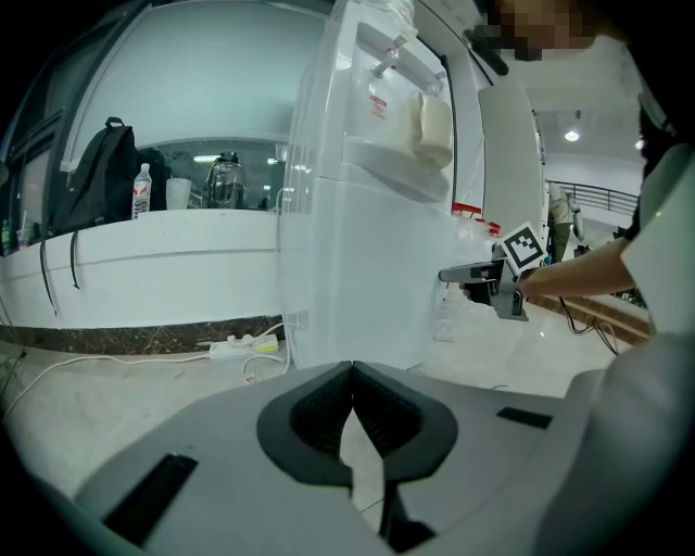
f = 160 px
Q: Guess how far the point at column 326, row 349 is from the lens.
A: approximately 0.227 m
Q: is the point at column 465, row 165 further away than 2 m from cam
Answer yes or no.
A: no
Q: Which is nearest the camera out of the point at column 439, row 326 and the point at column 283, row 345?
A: the point at column 283, row 345
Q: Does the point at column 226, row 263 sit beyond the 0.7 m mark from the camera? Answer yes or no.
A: no
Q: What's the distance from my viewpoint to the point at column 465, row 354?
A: approximately 0.455 m
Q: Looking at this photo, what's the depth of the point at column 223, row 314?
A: approximately 0.375 m
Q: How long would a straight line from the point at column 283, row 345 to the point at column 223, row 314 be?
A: approximately 0.191 m
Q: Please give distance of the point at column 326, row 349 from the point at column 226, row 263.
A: approximately 0.339 m
